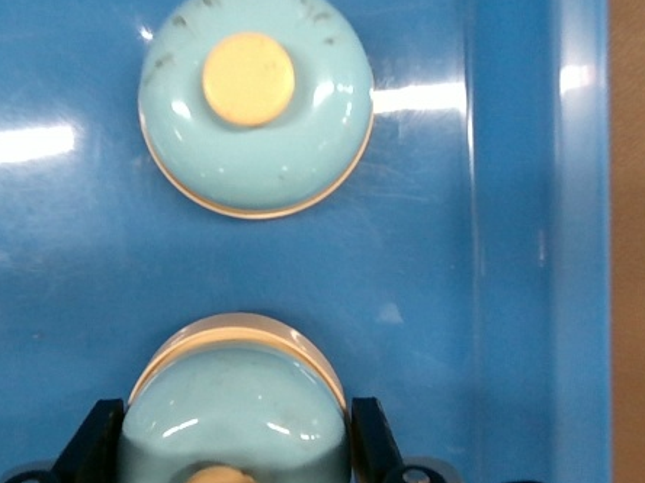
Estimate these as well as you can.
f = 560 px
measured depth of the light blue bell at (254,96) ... 11.9 centimeters
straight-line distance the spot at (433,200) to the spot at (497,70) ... 4.0 centimeters
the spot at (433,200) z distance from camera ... 16.7 centimeters
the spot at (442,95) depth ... 16.4 centimeters
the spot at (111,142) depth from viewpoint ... 15.9 centimeters
